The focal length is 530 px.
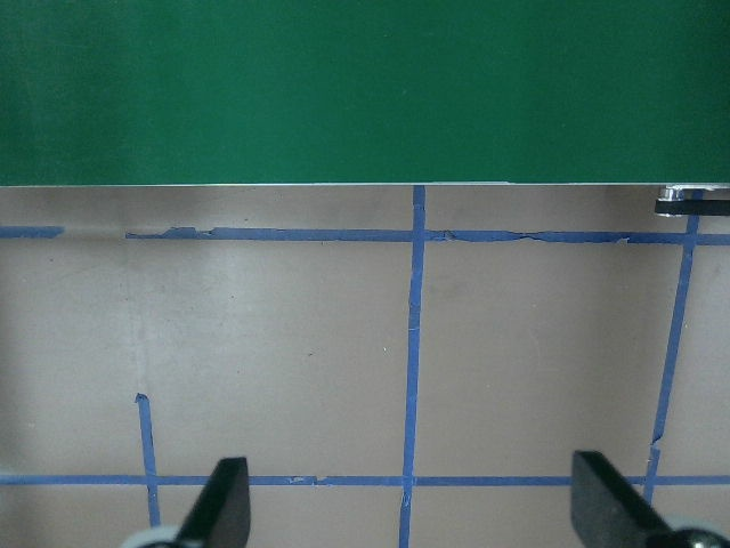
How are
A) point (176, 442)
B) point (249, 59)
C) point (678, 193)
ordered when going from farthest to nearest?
point (176, 442) > point (678, 193) > point (249, 59)

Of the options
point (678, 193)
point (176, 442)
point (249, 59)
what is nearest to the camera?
point (249, 59)

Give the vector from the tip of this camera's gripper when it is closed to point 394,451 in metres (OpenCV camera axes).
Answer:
(0.010, 0.112, 0.341)

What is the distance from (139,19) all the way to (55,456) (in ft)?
1.312

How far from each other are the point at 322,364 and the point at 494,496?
0.215 metres

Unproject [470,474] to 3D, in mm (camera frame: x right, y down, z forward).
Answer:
(95, 197, 508)

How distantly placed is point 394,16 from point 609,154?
0.176 meters

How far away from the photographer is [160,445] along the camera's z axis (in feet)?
1.624

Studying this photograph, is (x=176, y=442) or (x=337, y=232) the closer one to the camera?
(x=337, y=232)

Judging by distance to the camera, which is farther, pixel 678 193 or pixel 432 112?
pixel 678 193

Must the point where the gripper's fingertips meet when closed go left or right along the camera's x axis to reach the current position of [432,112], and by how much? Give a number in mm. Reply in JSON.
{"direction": "right", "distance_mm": 31}

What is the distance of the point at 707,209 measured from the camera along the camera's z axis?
40.2 centimetres

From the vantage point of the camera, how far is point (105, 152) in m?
0.365

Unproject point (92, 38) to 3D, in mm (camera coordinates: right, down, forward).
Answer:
(-185, -154, 348)

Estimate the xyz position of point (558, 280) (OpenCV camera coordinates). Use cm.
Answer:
(16.5, 0.9, 46.6)

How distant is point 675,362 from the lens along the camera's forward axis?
486 millimetres

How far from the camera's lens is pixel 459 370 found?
48.3cm

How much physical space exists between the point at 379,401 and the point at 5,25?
1.326 feet

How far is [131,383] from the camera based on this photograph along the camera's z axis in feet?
1.576

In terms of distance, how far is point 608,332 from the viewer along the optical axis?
1.569 ft

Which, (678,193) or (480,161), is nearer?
(480,161)

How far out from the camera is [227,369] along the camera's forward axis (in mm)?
479

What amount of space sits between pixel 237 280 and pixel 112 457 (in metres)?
0.215

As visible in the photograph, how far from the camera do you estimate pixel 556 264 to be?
0.463 m

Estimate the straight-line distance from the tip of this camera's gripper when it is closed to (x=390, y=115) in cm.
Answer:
26.2

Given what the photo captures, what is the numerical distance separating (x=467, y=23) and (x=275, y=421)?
0.370 metres

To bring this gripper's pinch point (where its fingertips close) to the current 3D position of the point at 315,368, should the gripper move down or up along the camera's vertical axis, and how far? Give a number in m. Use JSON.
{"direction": "down", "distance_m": 0.029}
